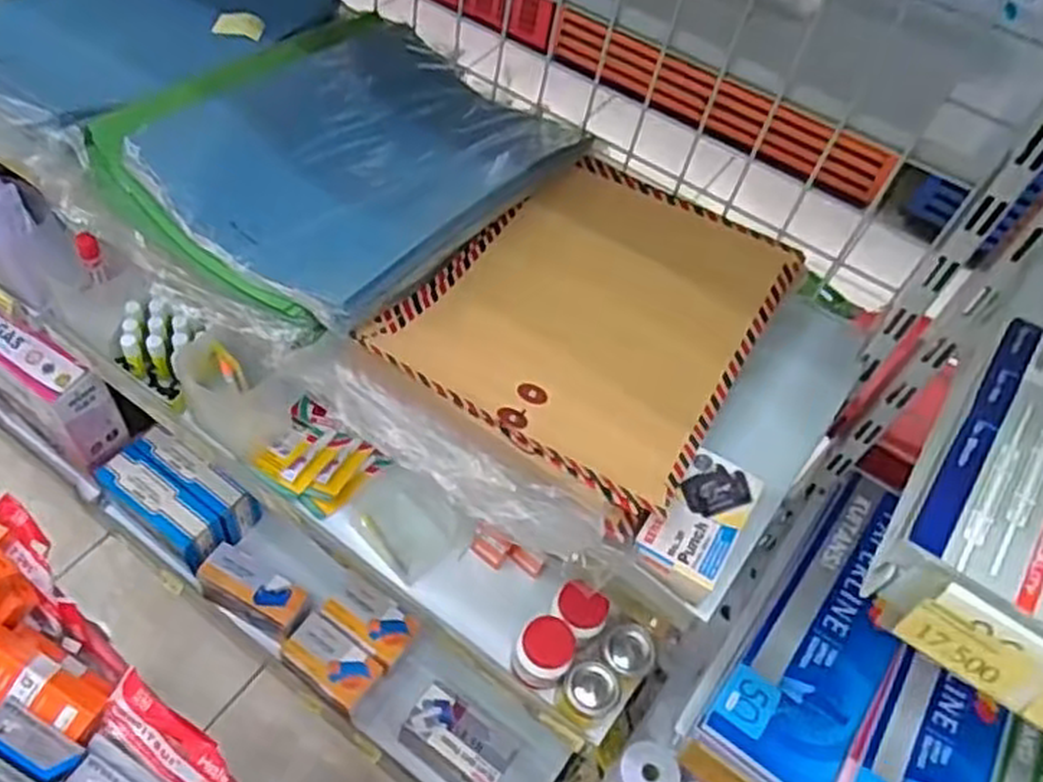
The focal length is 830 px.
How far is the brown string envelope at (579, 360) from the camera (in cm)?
70.0
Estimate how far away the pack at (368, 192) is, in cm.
73.7
